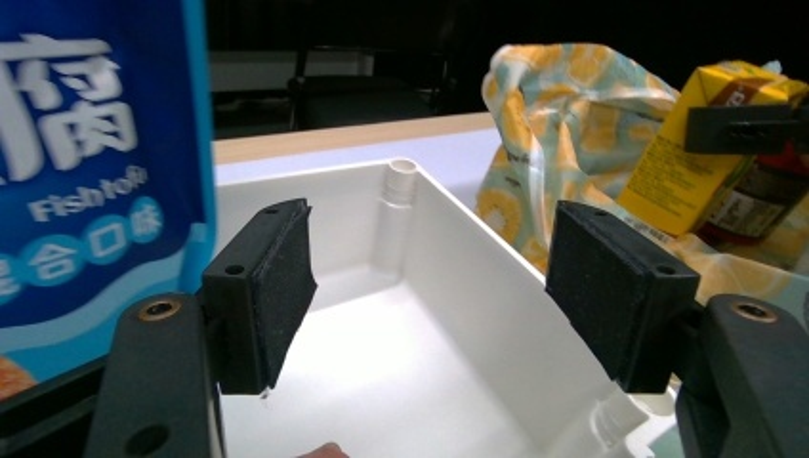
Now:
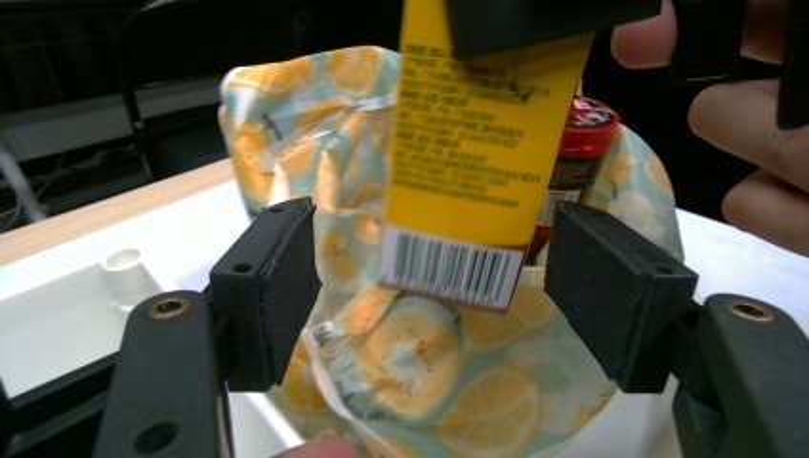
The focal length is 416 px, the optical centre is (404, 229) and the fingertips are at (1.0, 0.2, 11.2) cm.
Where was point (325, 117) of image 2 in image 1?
[556, 97]
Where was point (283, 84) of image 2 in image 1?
[541, 64]
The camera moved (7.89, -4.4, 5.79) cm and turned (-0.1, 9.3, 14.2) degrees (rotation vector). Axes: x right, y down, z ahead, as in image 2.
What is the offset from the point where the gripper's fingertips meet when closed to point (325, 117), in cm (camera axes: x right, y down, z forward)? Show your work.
Match in image 1: (556, 97)
Lens distortion: small
With the camera's turn undone = (556, 97) rotated by (0.1, -9.3, -14.2) degrees = (449, 77)
Shift in x = 449 − 325 = 124 px
Pixels from centre = 449 − 404 = 45 px
Depth = (focal length × move right − pixels from centre × move ahead) ÷ shift = (416 × 7.89 − 45 × 5.79) ÷ 124 = (3282.24 − 260.55) ÷ 124 = 3021.69 ÷ 124 = 24.4 cm
Right of the camera = (x − centre x) × depth ÷ focal length = (325 − 404) × 24.4 ÷ 416 = -4.6 cm
Down from the camera = (y − centre y) × depth ÷ focal length = (117 − 229) × 24.4 ÷ 416 = -6.6 cm
Offset = (right, down, depth) − fingertips = (-4.6, -6.6, 24.4) − (1.0, 0.2, 11.2) = (-5.6, -6.8, 13.2) cm
Between the fingers? no
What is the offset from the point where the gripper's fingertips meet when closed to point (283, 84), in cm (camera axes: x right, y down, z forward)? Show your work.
Match in image 1: (541, 64)
Lens distortion: small
With the camera's turn undone = (541, 64) rotated by (0.1, -9.3, -14.2) degrees = (427, 49)
Shift in x = 427 − 283 = 144 px
Pixels from centre = 427 − 404 = 23 px
Depth = (focal length × move right − pixels from centre × move ahead) ÷ shift = (416 × 7.89 − 23 × 5.79) ÷ 144 = (3282.24 − 133.17) ÷ 144 = 3149.07 ÷ 144 = 21.9 cm
Right of the camera = (x − centre x) × depth ÷ focal length = (283 − 404) × 21.9 ÷ 416 = -6.4 cm
Down from the camera = (y − centre y) × depth ÷ focal length = (84 − 229) × 21.9 ÷ 416 = -7.6 cm
Offset = (right, down, depth) − fingertips = (-6.4, -7.6, 21.9) − (1.0, 0.2, 11.2) = (-7.4, -7.8, 10.7) cm
Between the fingers? no
